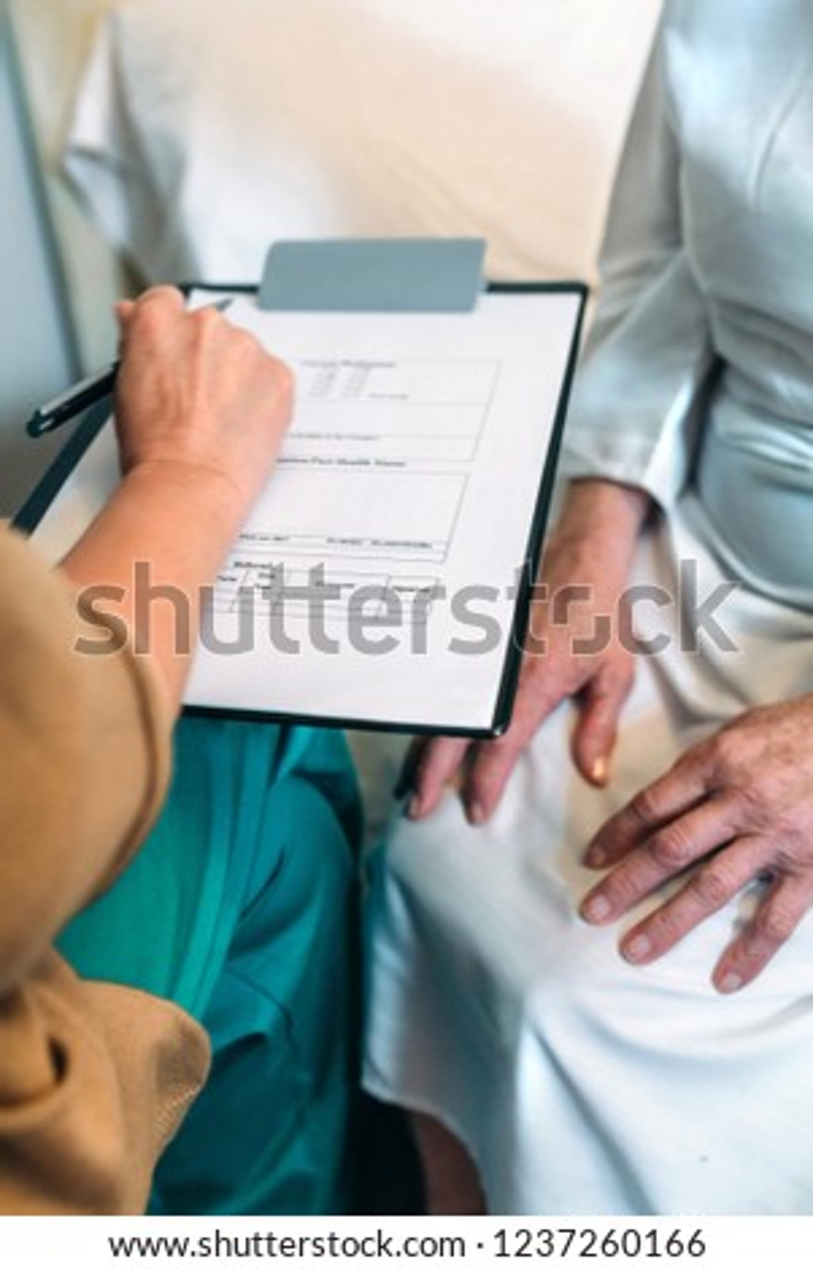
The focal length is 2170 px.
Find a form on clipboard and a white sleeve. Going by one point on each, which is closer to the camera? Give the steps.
Form on clipboard: at (376, 517), depth ≈ 106.3 cm
White sleeve: at (644, 317), depth ≈ 124.6 cm
Compare the depths: 106.3 < 124.6
Closer: form on clipboard
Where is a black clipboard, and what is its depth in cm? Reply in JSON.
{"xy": [525, 568], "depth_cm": 102.6}
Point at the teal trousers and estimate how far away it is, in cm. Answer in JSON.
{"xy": [249, 963], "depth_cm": 114.5}
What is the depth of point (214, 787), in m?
1.091
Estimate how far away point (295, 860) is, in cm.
118.9
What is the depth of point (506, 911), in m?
1.121
